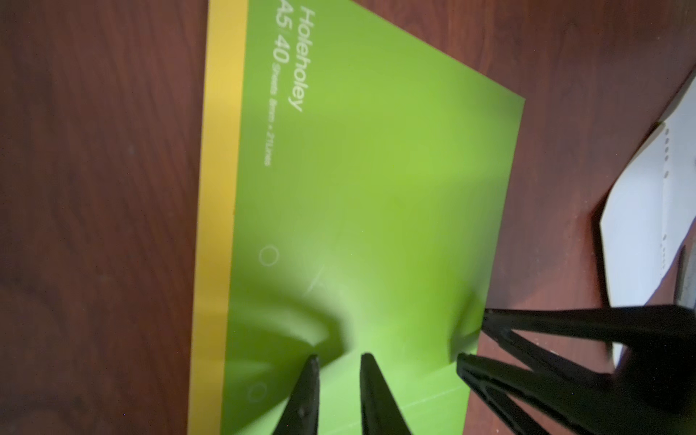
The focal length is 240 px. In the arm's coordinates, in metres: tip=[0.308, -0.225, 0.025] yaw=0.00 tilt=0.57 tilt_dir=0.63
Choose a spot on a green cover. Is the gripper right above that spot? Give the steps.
Green cover: pixel (373, 178)
Spot straight below the gripper: (333, 346)
Offset right in the image: about 0.017 m
Offset up in the image: about 0.066 m
Image right, in the arm's axes = (cos(yaw), sin(yaw)) = (cos(0.00), sin(0.00)) = (1.000, 0.000)
Image up, in the arm's axes = (-sin(yaw), cos(yaw)) = (0.000, 1.000)
Move = offset right * image right + offset up * image up = 0.017 * (1.000, 0.000) + 0.066 * (0.000, 1.000) = (0.017, 0.066) m
Goal = tip + move = (0.308, -0.225) + (0.017, 0.066) = (0.325, -0.159) m
Distance to move = sqrt(0.017^2 + 0.066^2) = 0.068 m
Lined up (within 0.02 m)? 0.068 >= 0.02, so no
